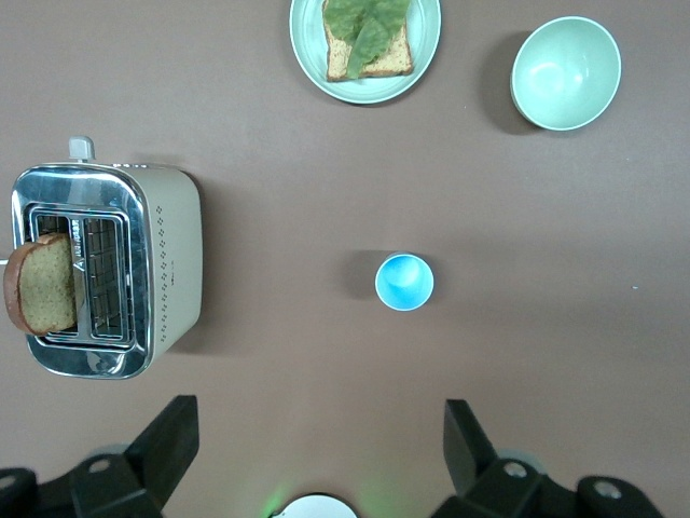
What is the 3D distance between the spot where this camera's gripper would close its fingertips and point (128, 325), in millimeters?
413

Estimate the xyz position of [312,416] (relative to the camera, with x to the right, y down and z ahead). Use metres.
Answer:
(-0.060, 0.253, 0.694)

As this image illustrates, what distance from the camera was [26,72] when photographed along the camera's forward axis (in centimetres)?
59.3

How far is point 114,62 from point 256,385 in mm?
528

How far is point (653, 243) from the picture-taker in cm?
61.7

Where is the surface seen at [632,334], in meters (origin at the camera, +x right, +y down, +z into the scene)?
(0.444, 0.110, 0.648)

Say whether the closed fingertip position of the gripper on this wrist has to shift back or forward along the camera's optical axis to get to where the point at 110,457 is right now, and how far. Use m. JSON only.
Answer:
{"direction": "back", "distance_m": 0.052}

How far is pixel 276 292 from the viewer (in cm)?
65.2

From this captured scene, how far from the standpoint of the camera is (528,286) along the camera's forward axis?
0.638 m

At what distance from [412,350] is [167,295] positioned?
1.217ft

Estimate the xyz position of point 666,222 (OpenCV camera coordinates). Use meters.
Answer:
(0.470, -0.060, 0.611)

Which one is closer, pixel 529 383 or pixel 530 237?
pixel 530 237

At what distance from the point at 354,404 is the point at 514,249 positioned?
35.4cm

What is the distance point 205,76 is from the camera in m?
0.588

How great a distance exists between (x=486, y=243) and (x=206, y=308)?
445 mm

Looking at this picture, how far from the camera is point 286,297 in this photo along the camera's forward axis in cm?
65.3

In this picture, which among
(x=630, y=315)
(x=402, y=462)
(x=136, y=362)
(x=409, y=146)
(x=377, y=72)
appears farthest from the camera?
(x=402, y=462)

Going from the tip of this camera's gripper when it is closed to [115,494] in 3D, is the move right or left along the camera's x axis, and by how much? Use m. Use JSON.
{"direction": "left", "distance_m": 0.043}

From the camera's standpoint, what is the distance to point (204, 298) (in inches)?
25.85

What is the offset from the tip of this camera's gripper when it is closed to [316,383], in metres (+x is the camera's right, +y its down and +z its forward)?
(-0.042, 0.133, 0.517)

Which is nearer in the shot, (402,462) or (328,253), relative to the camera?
(328,253)

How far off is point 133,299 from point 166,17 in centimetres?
39.3

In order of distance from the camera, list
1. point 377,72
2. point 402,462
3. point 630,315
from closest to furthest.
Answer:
point 377,72, point 630,315, point 402,462

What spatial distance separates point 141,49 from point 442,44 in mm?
421

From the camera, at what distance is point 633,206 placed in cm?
60.8

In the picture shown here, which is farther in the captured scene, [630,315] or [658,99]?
[630,315]

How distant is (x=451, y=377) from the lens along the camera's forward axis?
2.205 feet
